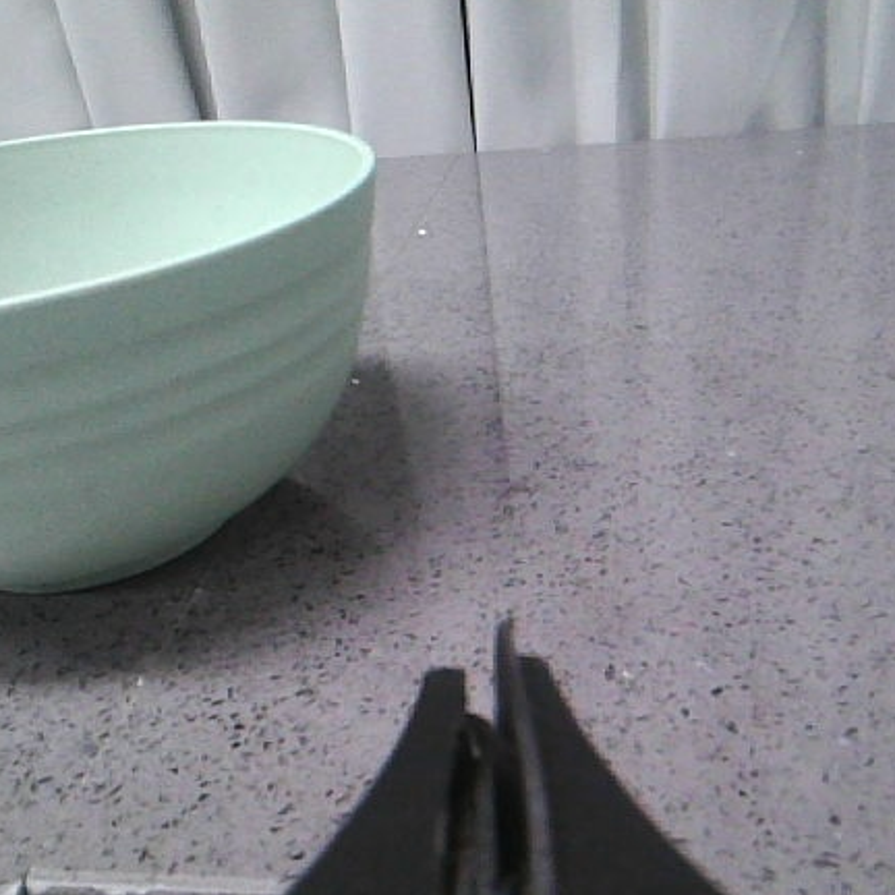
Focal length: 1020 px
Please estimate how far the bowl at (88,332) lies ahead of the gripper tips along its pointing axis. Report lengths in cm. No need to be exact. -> about 10 centimetres
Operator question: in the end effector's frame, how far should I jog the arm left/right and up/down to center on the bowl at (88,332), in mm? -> left: 79 millimetres, up: 24 millimetres
